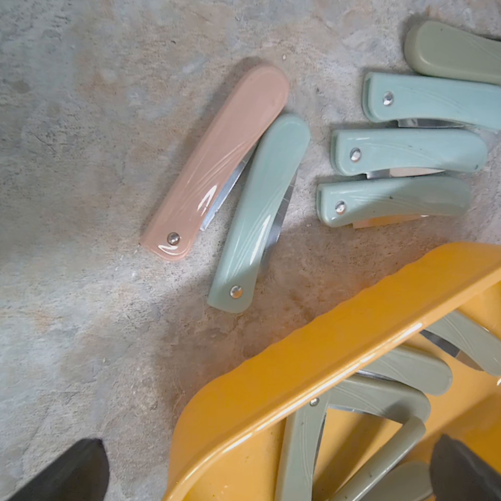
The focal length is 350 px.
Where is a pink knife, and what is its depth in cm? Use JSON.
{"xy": [215, 163], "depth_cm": 15.8}
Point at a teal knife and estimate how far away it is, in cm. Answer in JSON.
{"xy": [259, 212], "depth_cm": 17.1}
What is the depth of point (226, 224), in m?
0.176
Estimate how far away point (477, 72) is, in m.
0.189
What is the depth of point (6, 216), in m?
0.148
